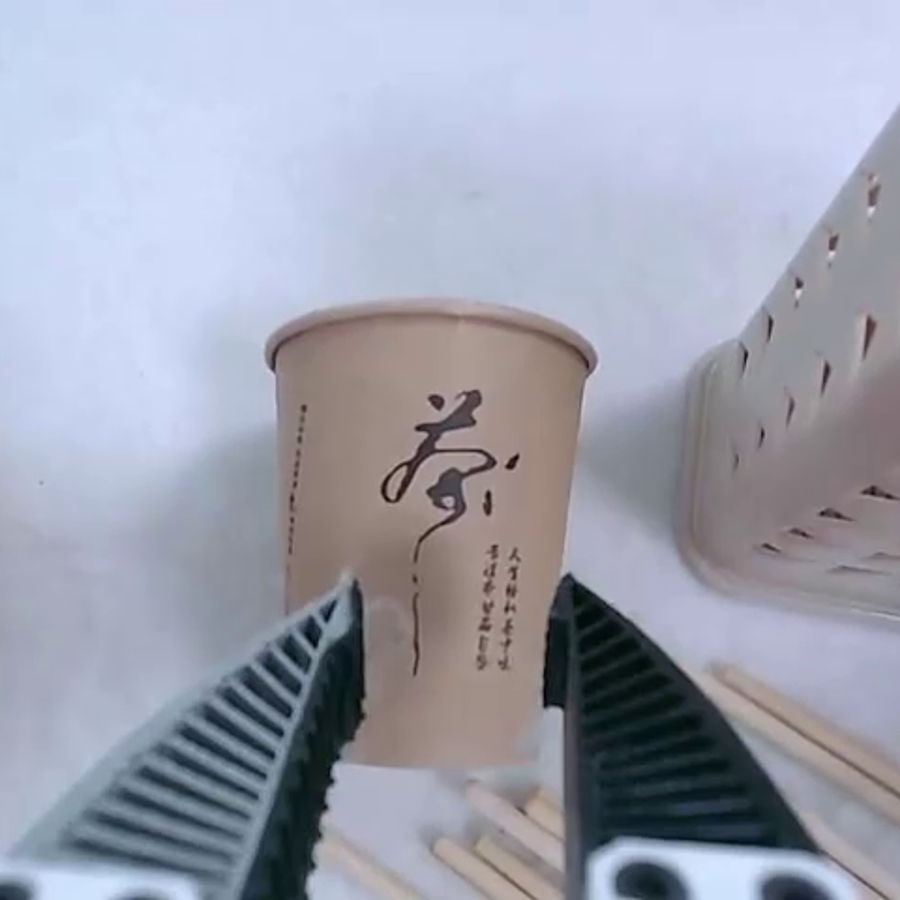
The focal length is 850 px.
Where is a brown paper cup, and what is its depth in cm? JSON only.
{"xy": [432, 411], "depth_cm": 15.4}
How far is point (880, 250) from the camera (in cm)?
13.2
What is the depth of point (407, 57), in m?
0.270
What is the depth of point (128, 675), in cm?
21.4
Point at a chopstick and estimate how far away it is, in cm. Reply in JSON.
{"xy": [814, 726], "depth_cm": 20.3}
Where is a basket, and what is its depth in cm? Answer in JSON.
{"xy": [844, 486], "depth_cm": 14.5}
